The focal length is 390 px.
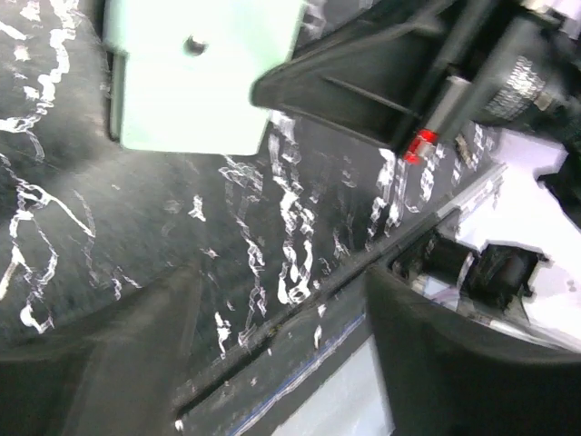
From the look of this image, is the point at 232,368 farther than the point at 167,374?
Yes

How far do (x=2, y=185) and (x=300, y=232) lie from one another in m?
0.21

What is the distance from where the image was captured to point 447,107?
0.19 m

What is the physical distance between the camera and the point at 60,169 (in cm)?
17.1

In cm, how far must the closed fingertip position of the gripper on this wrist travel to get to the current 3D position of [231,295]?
14.7

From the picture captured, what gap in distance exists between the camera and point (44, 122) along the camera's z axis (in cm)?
16.0

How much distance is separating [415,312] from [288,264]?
0.770 ft

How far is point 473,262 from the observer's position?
1.636 ft

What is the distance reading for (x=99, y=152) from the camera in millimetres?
181

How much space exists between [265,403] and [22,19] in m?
0.35

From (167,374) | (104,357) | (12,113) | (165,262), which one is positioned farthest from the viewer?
(165,262)

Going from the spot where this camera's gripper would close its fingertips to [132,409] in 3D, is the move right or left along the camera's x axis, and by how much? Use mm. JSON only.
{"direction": "left", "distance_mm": 31}

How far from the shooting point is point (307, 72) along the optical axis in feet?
0.63

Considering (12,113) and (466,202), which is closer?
(12,113)

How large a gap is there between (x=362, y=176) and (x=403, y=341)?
28.1 centimetres

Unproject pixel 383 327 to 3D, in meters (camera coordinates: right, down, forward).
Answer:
(0.028, 0.033, 0.117)

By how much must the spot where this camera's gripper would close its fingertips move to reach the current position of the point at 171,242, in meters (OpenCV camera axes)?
(-0.065, -0.005, 0.080)

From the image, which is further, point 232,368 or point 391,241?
point 391,241

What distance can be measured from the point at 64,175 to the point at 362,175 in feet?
0.85

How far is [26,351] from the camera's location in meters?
0.06

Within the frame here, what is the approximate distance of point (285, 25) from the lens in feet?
0.59

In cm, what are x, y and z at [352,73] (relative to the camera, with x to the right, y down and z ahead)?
(3.1, -7.1, 19.4)

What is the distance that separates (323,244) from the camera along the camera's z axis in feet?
1.17

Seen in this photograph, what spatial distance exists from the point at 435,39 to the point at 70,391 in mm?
191

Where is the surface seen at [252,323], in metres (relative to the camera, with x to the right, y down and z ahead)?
(-0.030, 0.086, 0.318)

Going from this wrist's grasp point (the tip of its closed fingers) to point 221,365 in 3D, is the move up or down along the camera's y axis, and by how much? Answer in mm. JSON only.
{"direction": "down", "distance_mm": 98}

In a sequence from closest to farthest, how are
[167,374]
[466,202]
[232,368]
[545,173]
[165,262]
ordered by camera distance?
[167,374]
[165,262]
[545,173]
[232,368]
[466,202]
